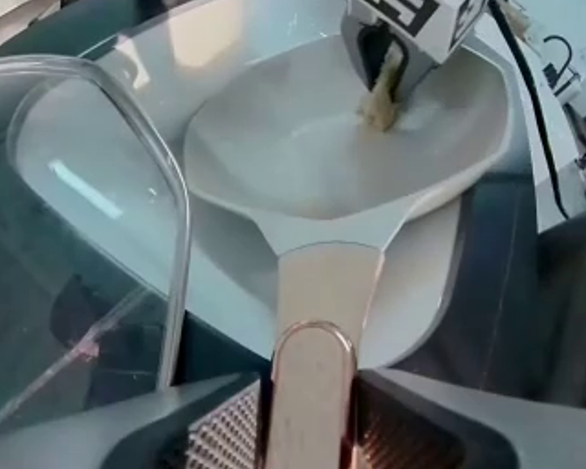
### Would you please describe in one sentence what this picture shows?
A gripper holds a pale, wide-bowled utensil by its handle over a large whitish container, while another device with a black-and-white marker on it reaches into the bowl from above.

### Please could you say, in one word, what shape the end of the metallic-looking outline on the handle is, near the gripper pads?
Rounded

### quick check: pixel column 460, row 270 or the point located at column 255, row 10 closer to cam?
Pixel column 460, row 270.

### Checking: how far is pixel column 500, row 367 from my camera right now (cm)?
13.7 cm.

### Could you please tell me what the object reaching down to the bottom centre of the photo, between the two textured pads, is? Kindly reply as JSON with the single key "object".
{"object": "handle"}

